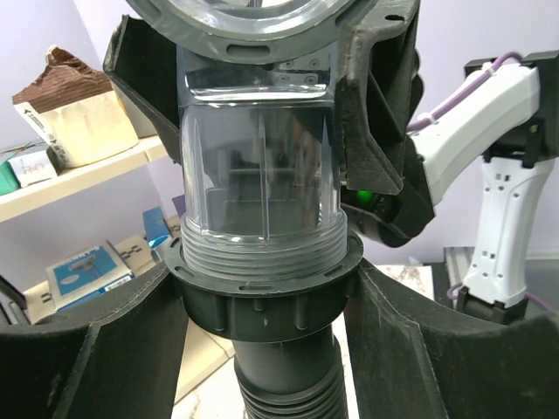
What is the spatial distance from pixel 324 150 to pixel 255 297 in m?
0.04

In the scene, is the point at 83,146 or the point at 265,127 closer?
the point at 265,127

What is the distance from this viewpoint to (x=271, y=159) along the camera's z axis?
90 millimetres

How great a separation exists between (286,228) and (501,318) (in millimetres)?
471

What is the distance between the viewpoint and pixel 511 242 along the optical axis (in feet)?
1.39

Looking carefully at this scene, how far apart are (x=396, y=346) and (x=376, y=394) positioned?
0.084 feet

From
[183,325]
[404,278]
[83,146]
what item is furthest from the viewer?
[404,278]

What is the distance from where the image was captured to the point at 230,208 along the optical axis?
0.09m

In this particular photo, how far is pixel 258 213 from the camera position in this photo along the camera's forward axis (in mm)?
93

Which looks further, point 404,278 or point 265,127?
point 404,278

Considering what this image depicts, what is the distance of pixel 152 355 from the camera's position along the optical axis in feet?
0.32

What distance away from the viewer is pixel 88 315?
0.255 feet

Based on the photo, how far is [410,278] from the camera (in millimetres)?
763

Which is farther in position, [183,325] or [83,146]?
[83,146]

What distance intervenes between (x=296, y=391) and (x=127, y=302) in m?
0.07

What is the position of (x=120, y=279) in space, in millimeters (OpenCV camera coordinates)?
(-250, 103, 527)

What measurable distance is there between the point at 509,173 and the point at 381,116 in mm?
362

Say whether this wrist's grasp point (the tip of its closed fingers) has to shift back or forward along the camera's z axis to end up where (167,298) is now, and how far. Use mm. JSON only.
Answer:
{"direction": "back", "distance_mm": 39}

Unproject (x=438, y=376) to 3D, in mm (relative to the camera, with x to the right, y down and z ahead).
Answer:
(26, 27, 57)

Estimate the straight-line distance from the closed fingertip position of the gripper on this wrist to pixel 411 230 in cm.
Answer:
15.1

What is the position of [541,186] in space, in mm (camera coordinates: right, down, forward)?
(307, -32, 399)

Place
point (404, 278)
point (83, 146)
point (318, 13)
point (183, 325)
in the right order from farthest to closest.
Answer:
point (404, 278) → point (83, 146) → point (183, 325) → point (318, 13)

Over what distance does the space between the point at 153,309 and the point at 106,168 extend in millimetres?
430

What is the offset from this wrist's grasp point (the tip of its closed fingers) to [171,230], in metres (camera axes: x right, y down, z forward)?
(-0.219, 0.015, 0.548)

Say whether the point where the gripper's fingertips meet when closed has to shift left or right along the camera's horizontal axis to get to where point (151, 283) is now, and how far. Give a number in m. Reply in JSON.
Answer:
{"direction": "left", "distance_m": 0.033}

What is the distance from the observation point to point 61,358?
58 millimetres

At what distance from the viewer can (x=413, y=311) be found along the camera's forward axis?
8.1 centimetres
